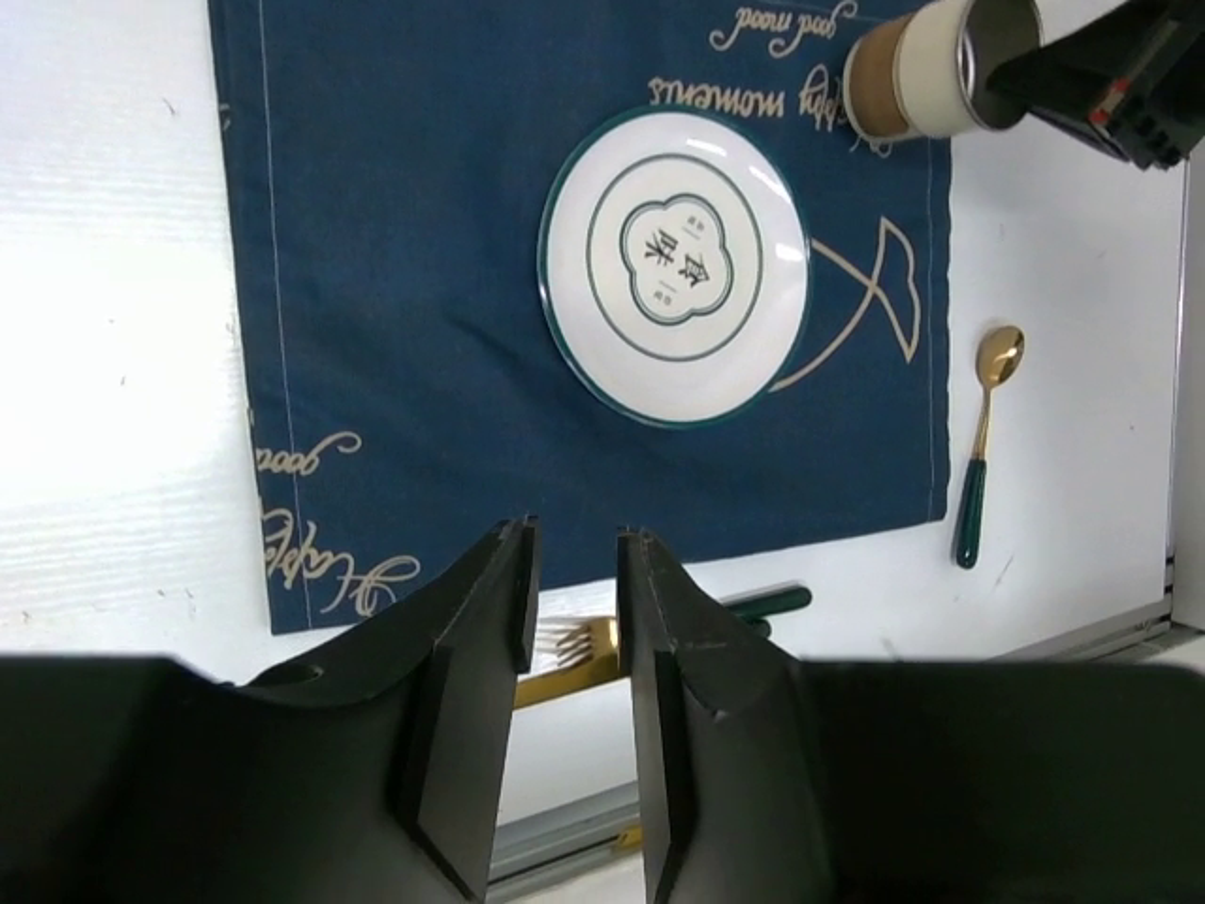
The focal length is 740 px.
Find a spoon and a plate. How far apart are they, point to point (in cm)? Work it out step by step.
Spoon: pixel (1002, 349), depth ≈ 54.9 cm
Plate: pixel (674, 253), depth ≈ 42.9 cm
Gap in the image plane ≈ 25.9 cm
Depth gap = 54.9 - 42.9 = 12.0 cm
Distance = √(gap in the image plane² + depth gap²) = √(25.9² + 12.0²) = 28.5 cm
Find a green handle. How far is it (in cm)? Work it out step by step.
Location: (976, 471)
Edge pixels: (964, 568), (976, 461)
Size in pixels = √((976 - 964)² + (568 - 461)²) = 108 px
Actual size ≈ 8.1 cm
Depth = focal length · actual size / size in pixels = 740 · 8.1 / 108 = 55.5 cm
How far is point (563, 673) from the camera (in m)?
0.434
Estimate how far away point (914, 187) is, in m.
0.505
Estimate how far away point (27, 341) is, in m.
0.309
